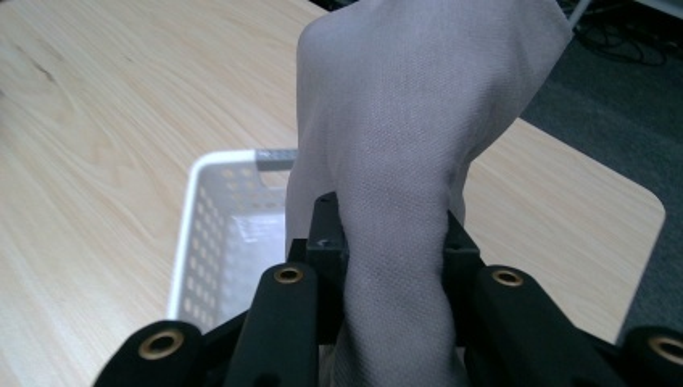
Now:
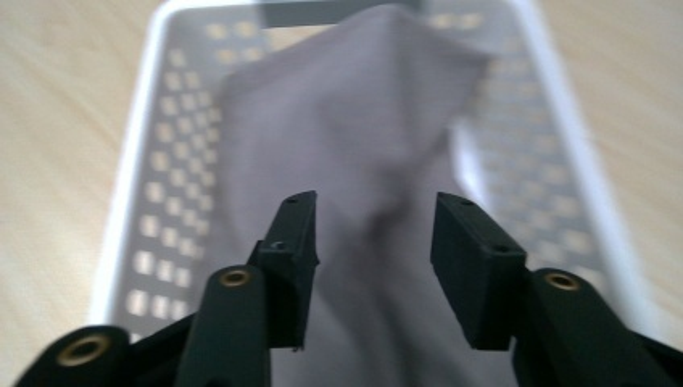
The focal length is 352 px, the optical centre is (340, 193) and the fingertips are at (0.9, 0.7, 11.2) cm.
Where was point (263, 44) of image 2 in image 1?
[257, 181]
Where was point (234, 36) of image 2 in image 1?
[238, 176]
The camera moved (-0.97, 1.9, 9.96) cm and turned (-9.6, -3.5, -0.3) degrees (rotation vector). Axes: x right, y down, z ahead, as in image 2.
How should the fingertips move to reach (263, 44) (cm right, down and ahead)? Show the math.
Same point in image 1: (257, 181)
Lens distortion: small
With the camera's turn undone = (257, 181) rotated by (9.6, 3.5, 0.3) degrees = (278, 121)
Shift in y = 121 - 44 = 77 px
Pixels from centre = 121 - 193 = -72 px
Depth = (focal length * move down - pixels from centre * move ahead) / shift = (352 * 1.9 - (-72) * 9.96) / 77 = (668.8 - (-717.12)) / 77 = 1385.92 / 77 = 18.0 cm
Right of the camera = (x - centre x) * depth / focal length = (263 - 340) * 18.0 / 352 = -3.9 cm
Down from the camera = (y - centre y) * depth / focal length = (44 - 193) * 18.0 / 352 = -7.6 cm
Offset = (right, down, depth) - fingertips = (-3.9, -7.6, 18.0) - (0.9, 0.7, 11.2) = (-4.8, -8.3, 6.8) cm
Is that point where the fingertips would close? no
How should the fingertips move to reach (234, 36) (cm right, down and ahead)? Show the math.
Same point in image 1: (238, 176)
Lens distortion: small
With the camera's turn undone = (238, 176) rotated by (9.6, 3.5, 0.3) degrees = (259, 116)
Shift in y = 116 - 36 = 80 px
Pixels from centre = 116 - 193 = -77 px
Depth = (focal length * move down - pixels from centre * move ahead) / shift = (352 * 1.9 - (-77) * 9.96) / 80 = (668.8 - (-766.92)) / 80 = 1435.72 / 80 = 17.9 cm
Right of the camera = (x - centre x) * depth / focal length = (234 - 340) * 17.9 / 352 = -5.4 cm
Down from the camera = (y - centre y) * depth / focal length = (36 - 193) * 17.9 / 352 = -8.0 cm
Offset = (right, down, depth) - fingertips = (-5.4, -8.0, 17.9) - (0.9, 0.7, 11.2) = (-6.3, -8.7, 6.7) cm
Is that point where the fingertips would close? no
